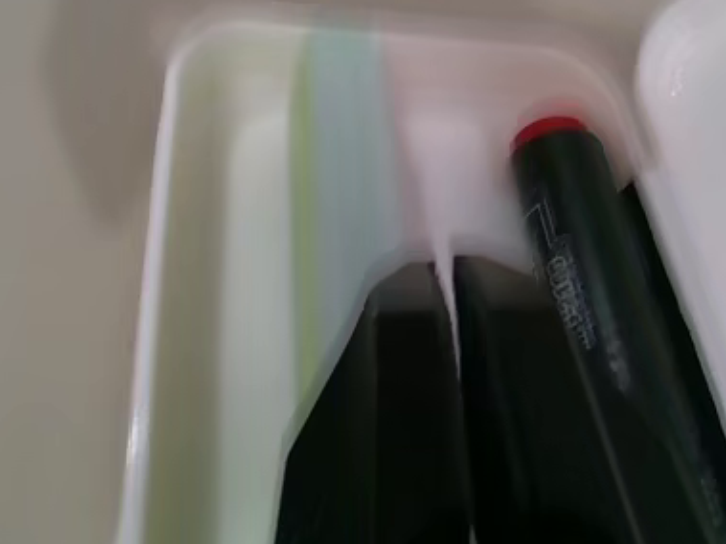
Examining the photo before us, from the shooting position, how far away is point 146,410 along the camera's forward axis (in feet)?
0.39

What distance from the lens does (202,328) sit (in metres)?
0.13

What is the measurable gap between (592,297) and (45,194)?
10.1 centimetres

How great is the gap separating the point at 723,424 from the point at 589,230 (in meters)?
0.04

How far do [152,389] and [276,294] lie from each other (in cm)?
2.8

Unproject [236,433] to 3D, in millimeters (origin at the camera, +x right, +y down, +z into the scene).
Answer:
(-21, 26, 127)

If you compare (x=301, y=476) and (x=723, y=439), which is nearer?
(x=301, y=476)

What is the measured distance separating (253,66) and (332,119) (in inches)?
0.93

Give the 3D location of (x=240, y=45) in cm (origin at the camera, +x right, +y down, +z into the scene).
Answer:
(-2.6, -4.8, 15.6)

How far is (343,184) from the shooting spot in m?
0.14

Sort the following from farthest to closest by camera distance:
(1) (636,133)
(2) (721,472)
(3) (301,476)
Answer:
(1) (636,133) > (2) (721,472) > (3) (301,476)

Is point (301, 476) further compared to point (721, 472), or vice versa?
point (721, 472)

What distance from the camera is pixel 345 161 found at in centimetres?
14.1

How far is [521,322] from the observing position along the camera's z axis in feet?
0.24

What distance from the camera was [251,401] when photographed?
0.13 meters

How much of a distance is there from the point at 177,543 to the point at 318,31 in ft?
0.33

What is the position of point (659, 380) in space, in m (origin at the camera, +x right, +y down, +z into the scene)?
(0.049, 0.018, 0.126)

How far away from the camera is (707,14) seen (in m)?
0.14

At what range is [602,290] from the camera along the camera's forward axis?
0.438 ft

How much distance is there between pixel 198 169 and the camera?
146 mm

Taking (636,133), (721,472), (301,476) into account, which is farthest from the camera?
(636,133)
